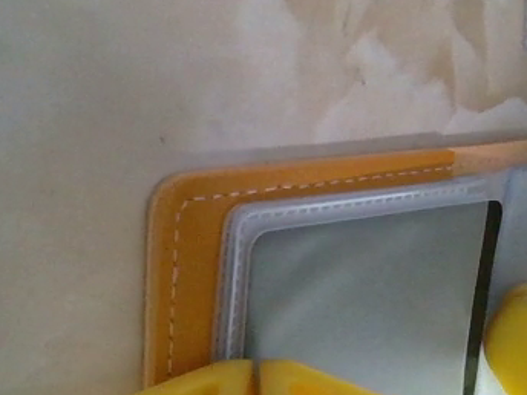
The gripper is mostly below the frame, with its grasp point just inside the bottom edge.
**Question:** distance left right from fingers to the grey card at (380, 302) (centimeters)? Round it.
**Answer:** 2 centimeters to the right

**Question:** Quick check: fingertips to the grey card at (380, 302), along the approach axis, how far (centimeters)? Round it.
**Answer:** 2 centimeters

